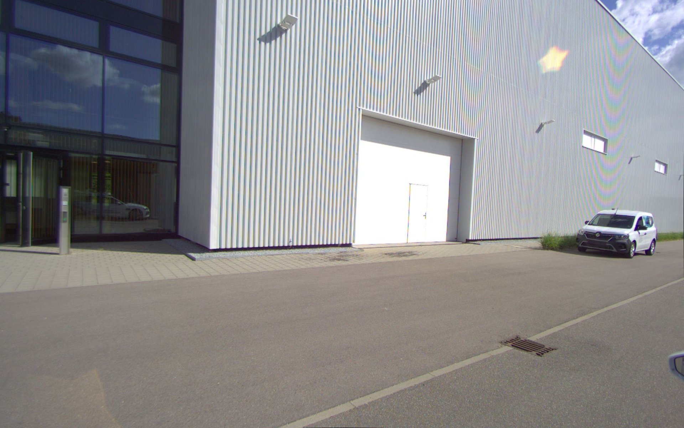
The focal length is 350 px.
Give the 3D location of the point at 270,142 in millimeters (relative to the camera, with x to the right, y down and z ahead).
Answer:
(-2026, -1943, 9621)

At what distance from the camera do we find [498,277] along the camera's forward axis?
8019 millimetres

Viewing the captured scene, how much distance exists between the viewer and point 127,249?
886 cm

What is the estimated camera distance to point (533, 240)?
16.8 m

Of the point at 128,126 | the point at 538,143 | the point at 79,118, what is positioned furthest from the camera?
the point at 538,143

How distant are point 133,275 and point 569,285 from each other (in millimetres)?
8836

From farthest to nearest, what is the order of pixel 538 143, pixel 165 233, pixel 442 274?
pixel 538 143 > pixel 165 233 > pixel 442 274

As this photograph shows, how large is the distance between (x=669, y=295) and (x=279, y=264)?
821cm

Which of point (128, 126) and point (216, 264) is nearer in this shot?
point (216, 264)

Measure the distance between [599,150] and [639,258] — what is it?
570 inches

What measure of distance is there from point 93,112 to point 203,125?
3929 mm

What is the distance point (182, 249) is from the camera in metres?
8.93

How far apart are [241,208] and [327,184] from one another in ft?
9.29

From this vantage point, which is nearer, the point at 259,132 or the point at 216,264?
the point at 216,264

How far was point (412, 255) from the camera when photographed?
10362 mm

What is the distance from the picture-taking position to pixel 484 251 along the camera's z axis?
12003mm

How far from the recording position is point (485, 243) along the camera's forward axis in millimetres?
14551

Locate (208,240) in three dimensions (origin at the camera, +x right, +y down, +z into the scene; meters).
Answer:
(-3.40, 0.57, 8.77)

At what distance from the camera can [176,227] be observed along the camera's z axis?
11.8 meters

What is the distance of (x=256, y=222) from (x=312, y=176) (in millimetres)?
2170

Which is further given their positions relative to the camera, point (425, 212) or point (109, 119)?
point (425, 212)

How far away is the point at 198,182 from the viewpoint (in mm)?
9508

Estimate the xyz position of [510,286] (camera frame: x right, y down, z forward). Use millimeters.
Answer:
(3500, 1408, 7391)
